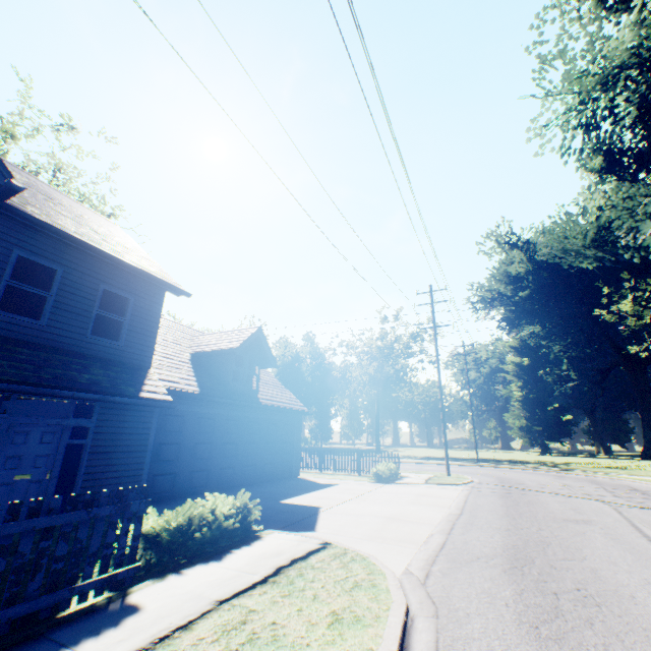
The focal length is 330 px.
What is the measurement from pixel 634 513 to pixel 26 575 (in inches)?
586

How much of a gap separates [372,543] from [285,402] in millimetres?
11532

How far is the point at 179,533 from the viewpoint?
5.32 meters

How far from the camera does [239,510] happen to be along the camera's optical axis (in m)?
6.75

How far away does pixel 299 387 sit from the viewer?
72.6 metres

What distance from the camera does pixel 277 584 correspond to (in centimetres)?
445

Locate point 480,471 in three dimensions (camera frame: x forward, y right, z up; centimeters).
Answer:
(2227, 1061, -998)

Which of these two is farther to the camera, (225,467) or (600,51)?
(600,51)

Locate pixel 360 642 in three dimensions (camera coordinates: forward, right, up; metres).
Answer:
(3.21, 0.35, -3.13)

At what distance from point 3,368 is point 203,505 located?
4.83 m

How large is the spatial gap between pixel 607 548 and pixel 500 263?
47778mm

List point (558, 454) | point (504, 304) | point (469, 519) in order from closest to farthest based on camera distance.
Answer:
1. point (469, 519)
2. point (504, 304)
3. point (558, 454)

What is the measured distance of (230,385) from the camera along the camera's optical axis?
14000 millimetres

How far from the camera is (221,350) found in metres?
14.1

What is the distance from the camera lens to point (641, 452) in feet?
141

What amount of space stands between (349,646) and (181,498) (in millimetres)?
9526

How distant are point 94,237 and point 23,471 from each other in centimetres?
654

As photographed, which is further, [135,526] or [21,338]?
[21,338]

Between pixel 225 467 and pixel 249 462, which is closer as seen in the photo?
pixel 225 467

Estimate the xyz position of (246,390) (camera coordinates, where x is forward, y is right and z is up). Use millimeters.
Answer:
(14930, -3616, -2963)

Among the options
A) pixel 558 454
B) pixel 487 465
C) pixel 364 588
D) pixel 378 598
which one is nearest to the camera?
pixel 378 598

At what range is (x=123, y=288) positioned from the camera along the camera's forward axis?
32.8 ft

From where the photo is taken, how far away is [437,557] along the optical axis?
5.79 meters
